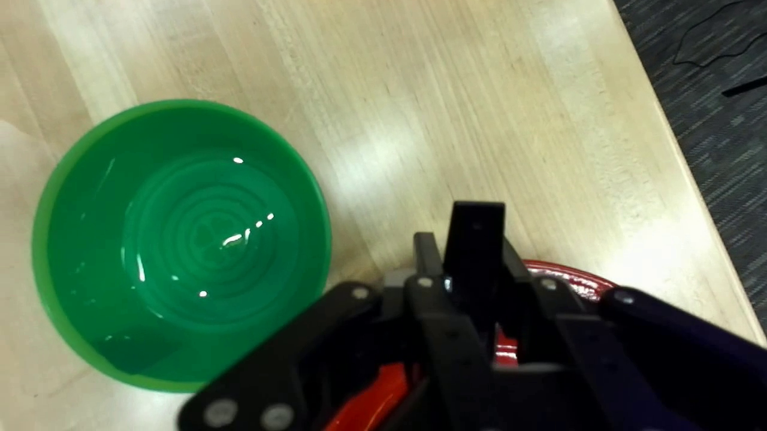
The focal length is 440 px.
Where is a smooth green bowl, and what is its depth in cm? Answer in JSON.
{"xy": [179, 239], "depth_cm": 22.5}
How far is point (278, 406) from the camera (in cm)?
8.2
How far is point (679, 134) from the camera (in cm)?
132.7
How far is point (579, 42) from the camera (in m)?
0.248
